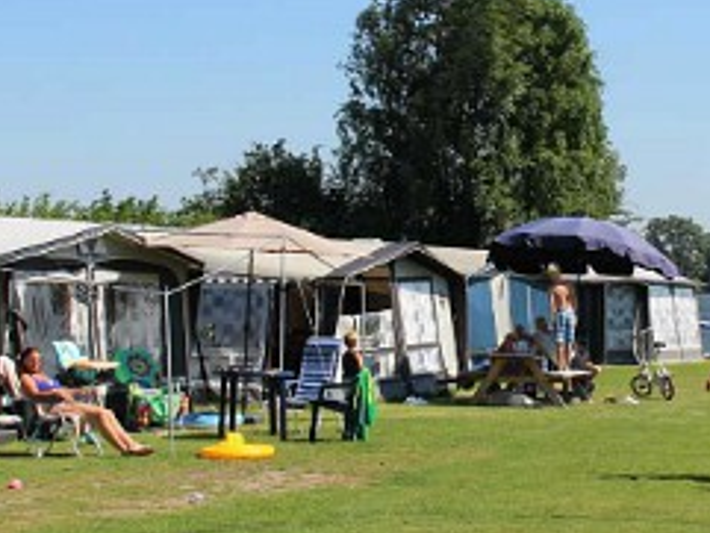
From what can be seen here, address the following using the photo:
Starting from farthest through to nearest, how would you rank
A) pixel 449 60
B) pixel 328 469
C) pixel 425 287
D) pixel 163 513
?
1. pixel 449 60
2. pixel 425 287
3. pixel 328 469
4. pixel 163 513

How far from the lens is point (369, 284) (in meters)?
29.4

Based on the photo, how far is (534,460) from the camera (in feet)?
59.3

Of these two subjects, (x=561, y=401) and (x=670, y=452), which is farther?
(x=561, y=401)

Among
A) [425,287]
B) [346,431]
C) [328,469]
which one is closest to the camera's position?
[328,469]

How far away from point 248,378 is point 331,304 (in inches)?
310

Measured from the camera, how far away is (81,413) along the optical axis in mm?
18642

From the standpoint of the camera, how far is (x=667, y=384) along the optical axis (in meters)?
28.0

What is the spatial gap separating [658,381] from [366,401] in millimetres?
8785

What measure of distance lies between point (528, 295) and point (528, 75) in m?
16.4

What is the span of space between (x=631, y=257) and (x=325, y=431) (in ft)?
34.6

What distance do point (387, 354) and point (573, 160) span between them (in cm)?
2298

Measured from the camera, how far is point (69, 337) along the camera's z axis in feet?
75.3

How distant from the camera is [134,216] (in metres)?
36.6

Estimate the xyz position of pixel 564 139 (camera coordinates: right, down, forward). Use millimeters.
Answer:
(5349, -3260, 50125)

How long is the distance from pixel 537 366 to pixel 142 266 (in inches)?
233

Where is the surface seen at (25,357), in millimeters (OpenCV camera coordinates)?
(-3366, 937, 19657)

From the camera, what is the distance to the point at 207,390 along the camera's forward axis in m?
26.2

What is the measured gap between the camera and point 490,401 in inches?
1071

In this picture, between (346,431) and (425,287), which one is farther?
(425,287)

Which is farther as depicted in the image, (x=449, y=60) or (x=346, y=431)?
(x=449, y=60)

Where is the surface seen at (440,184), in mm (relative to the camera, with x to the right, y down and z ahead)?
(2202, -2140, 50378)

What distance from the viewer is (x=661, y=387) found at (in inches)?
1105
